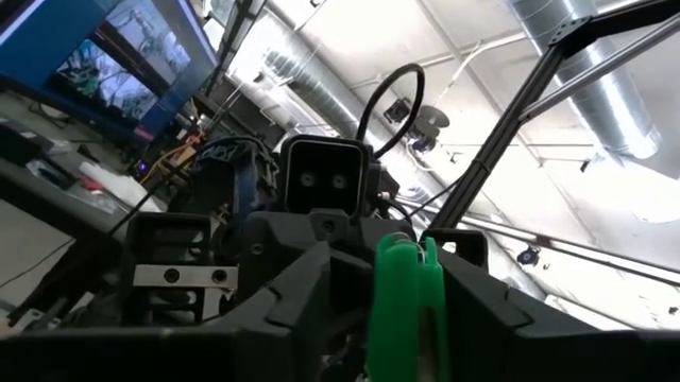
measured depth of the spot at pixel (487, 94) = 2893 mm.
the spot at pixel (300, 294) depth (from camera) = 71 mm.
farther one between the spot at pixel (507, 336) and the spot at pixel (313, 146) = The spot at pixel (313, 146).
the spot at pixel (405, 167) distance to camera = 4348 mm.
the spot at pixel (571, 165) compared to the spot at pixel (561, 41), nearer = The spot at pixel (561, 41).
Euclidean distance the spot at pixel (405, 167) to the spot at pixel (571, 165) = 1897 mm.
